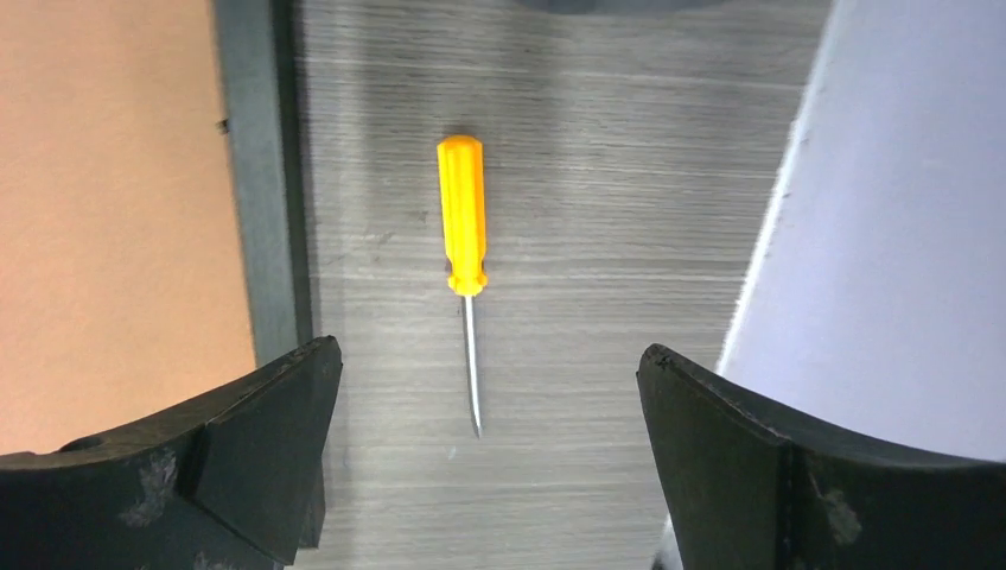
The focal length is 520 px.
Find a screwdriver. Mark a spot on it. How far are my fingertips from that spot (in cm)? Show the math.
Where the fingertips would meet: pixel (486, 353), depth: about 14.9 cm
Screwdriver: pixel (462, 214), depth: about 21.0 cm
Ahead = object depth - fingertip depth = 21.0 - 14.9 = 6.1 cm
Right of the fingertips: about -1.1 cm
Down from the fingertips: about -5.0 cm
Total distance = sqrt(ahead^2 + right^2 + down^2) = sqrt(6.1^2 + (-1.1)^2 + (-5.0)^2) = 8.0 cm
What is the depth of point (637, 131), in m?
0.215
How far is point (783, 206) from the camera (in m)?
0.236
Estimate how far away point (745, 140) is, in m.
0.221
